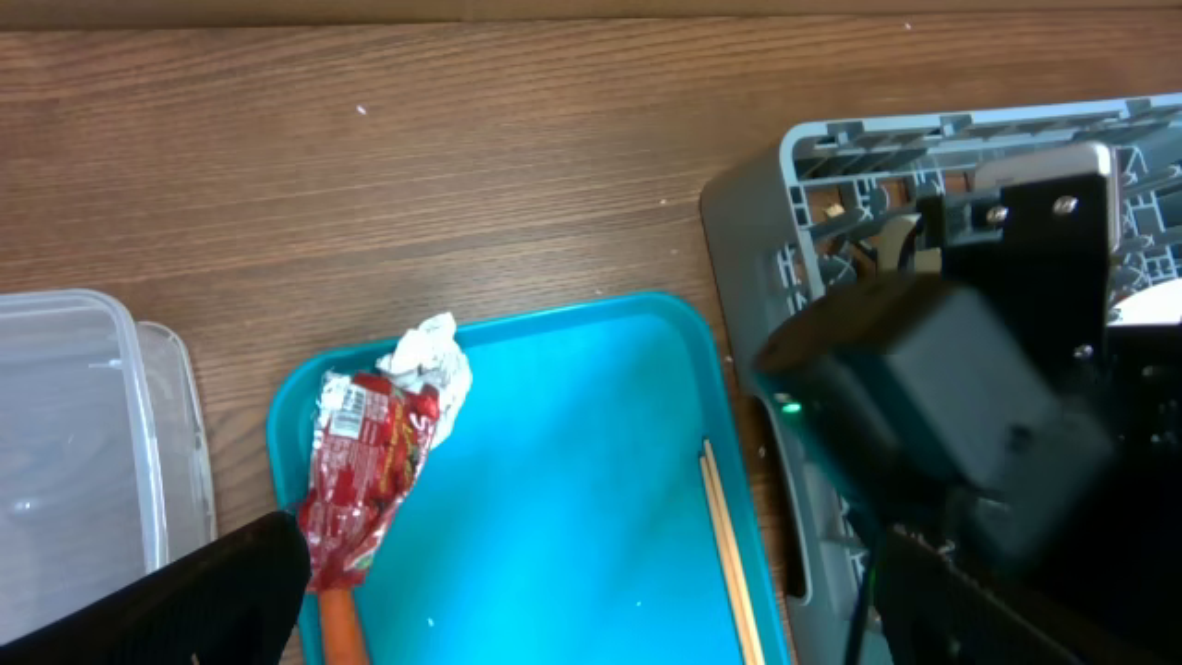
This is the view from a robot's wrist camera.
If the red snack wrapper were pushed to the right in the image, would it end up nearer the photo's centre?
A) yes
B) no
A
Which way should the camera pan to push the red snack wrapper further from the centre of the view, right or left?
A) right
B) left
A
